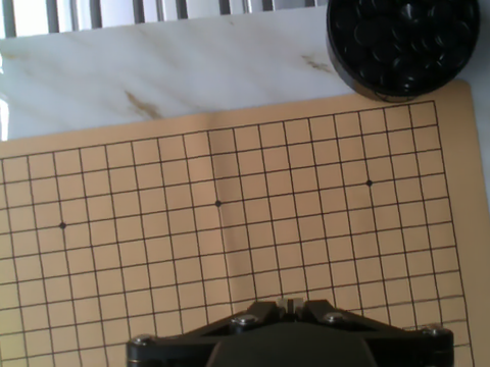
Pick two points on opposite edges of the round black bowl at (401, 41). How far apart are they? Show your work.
Physical size ≈ 12.2 cm
Edge pixels: (328, 50), (472, 50)
Size in pixels = 472 - 328 = 144 px
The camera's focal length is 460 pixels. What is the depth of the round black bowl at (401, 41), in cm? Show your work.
Depth = focal length * physical size / size in pixels = 460 * 12.2 / 144 = 39.0 cm
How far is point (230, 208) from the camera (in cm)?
42.5
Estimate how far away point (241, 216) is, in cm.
42.5
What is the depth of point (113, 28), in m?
0.43
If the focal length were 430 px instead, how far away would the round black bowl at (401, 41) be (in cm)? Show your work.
Depth = focal length * physical size / size in pixels = 430 * 12.2 / 144 = 36.4 cm
